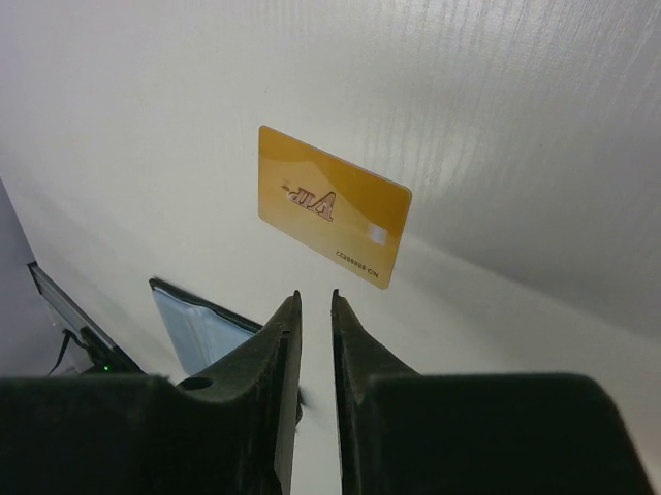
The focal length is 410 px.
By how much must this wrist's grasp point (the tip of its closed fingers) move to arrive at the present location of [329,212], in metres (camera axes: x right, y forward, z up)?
(0.005, 0.042, 0.037)

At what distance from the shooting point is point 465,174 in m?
0.141

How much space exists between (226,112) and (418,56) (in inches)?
4.34

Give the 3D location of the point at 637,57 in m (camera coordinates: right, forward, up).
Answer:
(0.076, 0.100, 0.048)

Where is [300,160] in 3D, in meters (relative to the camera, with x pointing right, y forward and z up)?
(-0.015, 0.188, 0.042)

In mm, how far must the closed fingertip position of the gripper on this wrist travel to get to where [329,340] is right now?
92

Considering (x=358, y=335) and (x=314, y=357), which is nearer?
(x=358, y=335)

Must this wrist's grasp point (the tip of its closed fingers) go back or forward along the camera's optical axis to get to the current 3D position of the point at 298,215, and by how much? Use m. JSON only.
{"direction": "forward", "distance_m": 0.056}

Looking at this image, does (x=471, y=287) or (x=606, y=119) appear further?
(x=471, y=287)

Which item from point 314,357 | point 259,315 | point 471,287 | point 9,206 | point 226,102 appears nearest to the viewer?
point 471,287

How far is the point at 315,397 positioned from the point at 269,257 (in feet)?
0.346

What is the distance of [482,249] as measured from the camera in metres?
0.149

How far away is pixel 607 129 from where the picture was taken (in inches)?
4.33

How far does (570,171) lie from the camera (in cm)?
12.0

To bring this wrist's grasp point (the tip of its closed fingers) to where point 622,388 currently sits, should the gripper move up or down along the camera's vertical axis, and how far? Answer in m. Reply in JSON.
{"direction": "down", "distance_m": 0.028}

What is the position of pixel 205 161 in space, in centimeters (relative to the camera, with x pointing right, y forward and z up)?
(-7.5, 23.7, 5.2)

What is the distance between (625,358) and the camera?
13.3 cm

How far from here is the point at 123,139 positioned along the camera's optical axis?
29.0 cm

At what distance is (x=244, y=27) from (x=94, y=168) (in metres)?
0.241

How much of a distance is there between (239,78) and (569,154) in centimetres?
14.5

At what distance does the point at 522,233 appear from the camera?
0.137 m

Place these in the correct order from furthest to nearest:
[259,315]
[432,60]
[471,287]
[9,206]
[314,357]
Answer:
[9,206], [259,315], [314,357], [471,287], [432,60]

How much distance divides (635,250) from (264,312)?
0.675 feet

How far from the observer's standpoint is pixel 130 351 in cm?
53.0

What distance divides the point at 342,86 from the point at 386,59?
22 millimetres

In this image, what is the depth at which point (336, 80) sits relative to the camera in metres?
0.158
